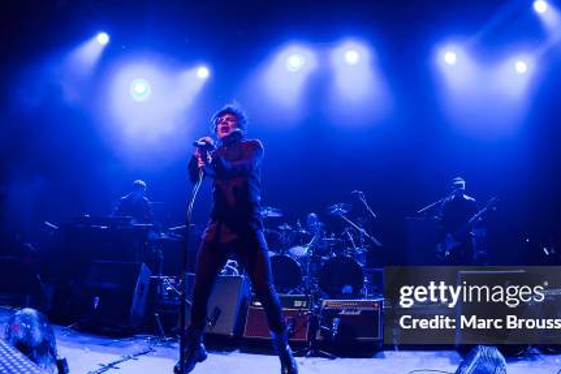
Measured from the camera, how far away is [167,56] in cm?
1270

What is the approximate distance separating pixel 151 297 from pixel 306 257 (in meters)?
3.25

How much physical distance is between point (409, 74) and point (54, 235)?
9.98 meters

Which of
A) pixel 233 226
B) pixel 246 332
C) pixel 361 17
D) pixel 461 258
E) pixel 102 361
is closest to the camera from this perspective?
pixel 233 226

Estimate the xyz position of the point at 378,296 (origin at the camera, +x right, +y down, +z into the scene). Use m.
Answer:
(2.25, 2.52, 9.42)

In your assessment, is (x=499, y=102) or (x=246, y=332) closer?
(x=246, y=332)

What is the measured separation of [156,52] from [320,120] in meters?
5.04

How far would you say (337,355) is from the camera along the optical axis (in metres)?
5.79

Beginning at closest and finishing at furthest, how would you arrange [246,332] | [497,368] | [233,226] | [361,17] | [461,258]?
[497,368], [233,226], [246,332], [461,258], [361,17]

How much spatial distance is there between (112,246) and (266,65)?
7.08 m

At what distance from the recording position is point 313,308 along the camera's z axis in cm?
605

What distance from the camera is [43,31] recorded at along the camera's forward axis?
11.0 m

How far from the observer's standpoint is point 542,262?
34.0 feet

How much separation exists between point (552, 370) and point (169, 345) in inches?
202

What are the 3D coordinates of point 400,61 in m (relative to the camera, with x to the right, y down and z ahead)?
(3.42, -3.52, 12.02)

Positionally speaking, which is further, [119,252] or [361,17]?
[361,17]

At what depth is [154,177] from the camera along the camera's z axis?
1334 cm

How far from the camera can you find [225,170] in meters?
3.76

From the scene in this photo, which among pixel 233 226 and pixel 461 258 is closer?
pixel 233 226

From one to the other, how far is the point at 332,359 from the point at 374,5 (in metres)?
9.05

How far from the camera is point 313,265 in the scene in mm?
9038

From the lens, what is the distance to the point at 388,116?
1231 cm

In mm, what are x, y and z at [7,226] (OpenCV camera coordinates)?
(-7479, 1110, 12190)
